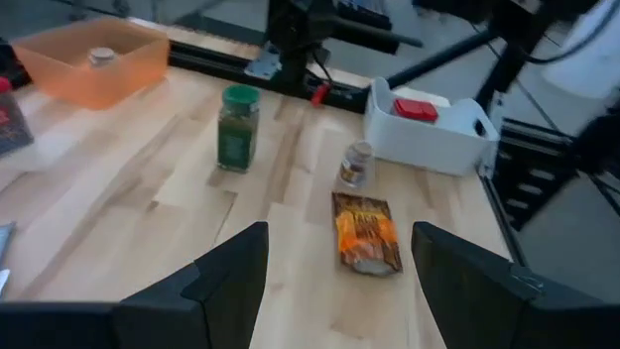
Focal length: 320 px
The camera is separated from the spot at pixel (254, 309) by 8.8 centimeters.
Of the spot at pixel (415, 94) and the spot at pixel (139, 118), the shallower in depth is the spot at pixel (139, 118).
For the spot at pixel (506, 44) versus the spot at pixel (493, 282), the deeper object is the spot at pixel (506, 44).
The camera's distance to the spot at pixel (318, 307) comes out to 31.4 centimeters.
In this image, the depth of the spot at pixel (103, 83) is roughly 46.3 centimeters.
